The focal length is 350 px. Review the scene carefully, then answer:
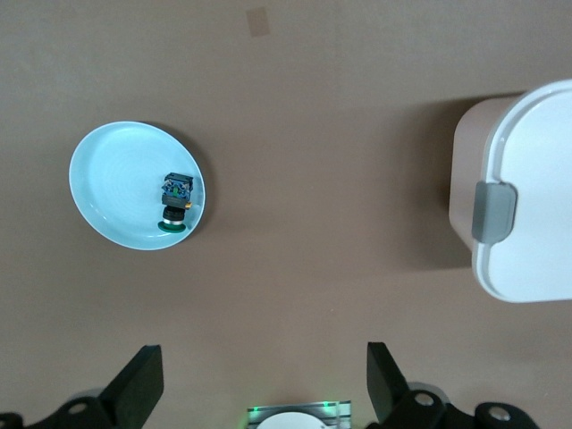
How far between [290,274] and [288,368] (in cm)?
19.7

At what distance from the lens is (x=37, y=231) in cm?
52.0

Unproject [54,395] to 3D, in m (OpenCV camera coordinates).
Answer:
(-0.440, 0.333, 0.646)

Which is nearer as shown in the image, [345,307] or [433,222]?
[433,222]

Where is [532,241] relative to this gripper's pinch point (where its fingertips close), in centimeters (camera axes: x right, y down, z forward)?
(26.0, -3.8, 18.7)

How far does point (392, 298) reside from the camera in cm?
56.6

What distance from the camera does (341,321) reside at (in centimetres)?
58.4

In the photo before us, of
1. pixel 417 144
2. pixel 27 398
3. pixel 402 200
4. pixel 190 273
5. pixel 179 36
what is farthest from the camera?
pixel 27 398

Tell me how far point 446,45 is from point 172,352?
0.631 m

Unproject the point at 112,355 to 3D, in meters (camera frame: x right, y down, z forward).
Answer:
(-0.314, 0.243, 0.610)

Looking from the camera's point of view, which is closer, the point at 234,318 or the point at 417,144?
the point at 417,144

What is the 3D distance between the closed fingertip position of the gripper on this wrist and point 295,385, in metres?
0.536

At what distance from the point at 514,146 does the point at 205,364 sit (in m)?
0.573

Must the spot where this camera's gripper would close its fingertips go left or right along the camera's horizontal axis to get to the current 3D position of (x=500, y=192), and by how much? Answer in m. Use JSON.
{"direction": "right", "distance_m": 0.215}

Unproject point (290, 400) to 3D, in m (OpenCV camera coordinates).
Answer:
(0.004, 0.347, 0.654)

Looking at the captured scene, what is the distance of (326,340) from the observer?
0.599 meters

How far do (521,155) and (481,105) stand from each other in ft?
0.374

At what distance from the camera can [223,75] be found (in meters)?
0.438

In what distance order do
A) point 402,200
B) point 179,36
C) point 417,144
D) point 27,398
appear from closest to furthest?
1. point 179,36
2. point 417,144
3. point 402,200
4. point 27,398

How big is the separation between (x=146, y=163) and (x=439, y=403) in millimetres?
466

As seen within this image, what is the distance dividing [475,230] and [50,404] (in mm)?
792

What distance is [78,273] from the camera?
54.8 cm

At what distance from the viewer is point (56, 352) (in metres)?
0.608

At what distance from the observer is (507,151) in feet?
1.038

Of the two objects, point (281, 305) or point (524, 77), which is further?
point (281, 305)

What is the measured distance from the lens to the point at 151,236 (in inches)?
20.30

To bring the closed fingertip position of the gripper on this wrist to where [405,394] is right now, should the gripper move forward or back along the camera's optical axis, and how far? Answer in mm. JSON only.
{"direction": "back", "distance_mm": 53}
